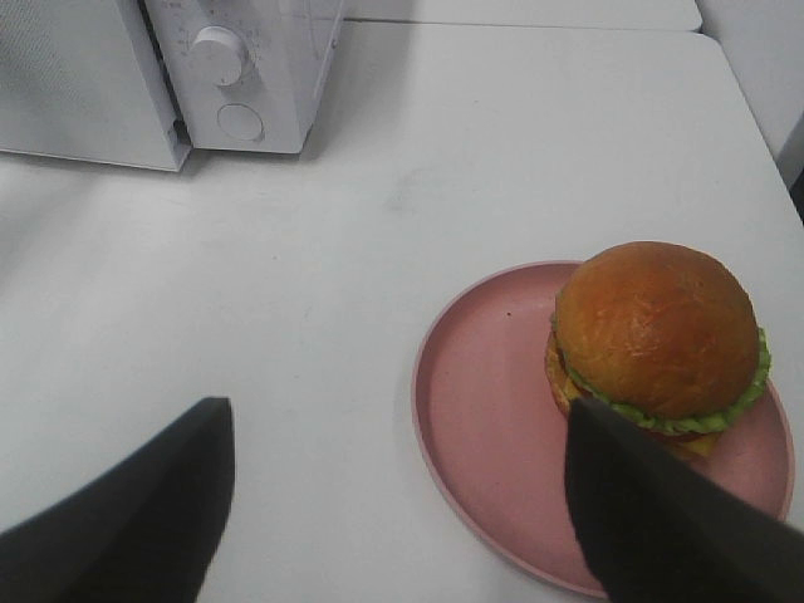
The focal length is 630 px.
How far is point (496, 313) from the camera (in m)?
0.419
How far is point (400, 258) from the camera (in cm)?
46.5
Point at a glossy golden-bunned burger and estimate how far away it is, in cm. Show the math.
Position in the image: (655, 346)
Edge pixels: (555, 302), (766, 384)
Size in the image = √((766 - 555)² + (384 - 302)²) = 226 px
True size ≈ 10.9 cm
Distance = focal length × true size / size in the image = 630 × 10.9 / 226 = 30.4 cm
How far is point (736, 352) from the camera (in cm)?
28.1
